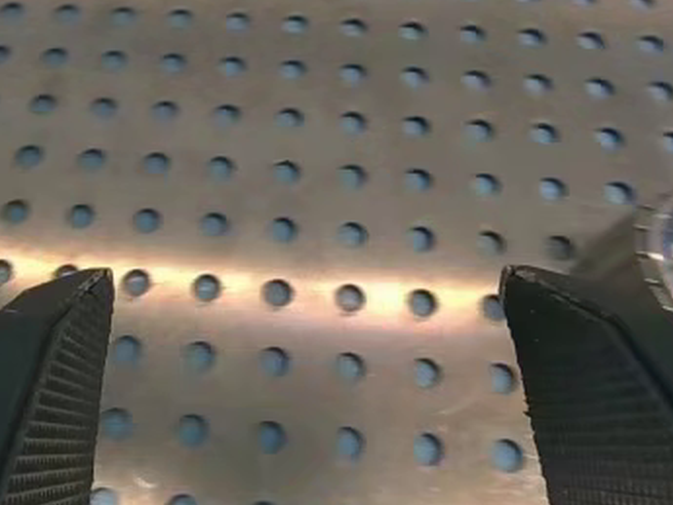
Seen from the camera, which is farther off, the spot at 560,252 or the spot at 8,400? -> spot at 560,252
Determine the distance from the spot at 554,291 to the spot at 560,252. Give it in cm. -> 11.5
Camera-to-spot at 434,388 range? Give it in cm. -> 18.3
Give the depth of the spot at 281,416 relative to the camera. Give it in cm. -> 17.5
how far away is the spot at 2,125 from the camera in this shot
Give it in cm. -> 19.6
What's the distance between the spot at 2,125 and the spot at 642,394? Give it in cm. -> 17.4
Less than 10 centimetres from the camera: is that where the spot at 642,394 is? True or false? -> True
Work out how far the spot at 554,291 is from the camera's viewpoint. Give it in cm. -> 9.7
